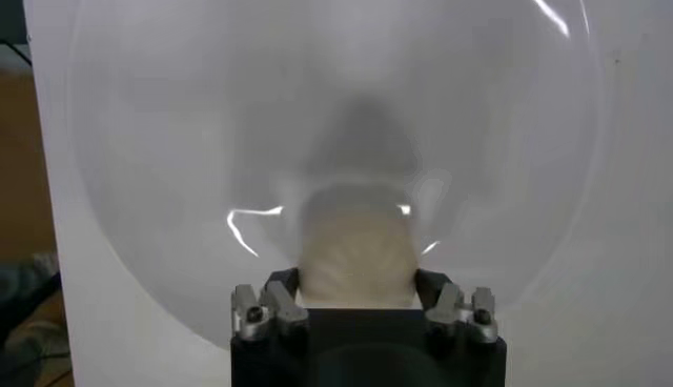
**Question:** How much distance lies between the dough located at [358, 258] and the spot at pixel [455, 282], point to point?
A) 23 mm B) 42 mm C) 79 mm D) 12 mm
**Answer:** C

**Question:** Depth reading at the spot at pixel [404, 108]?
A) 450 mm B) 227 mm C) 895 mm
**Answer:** B

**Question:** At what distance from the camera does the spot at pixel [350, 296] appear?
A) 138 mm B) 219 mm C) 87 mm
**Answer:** B

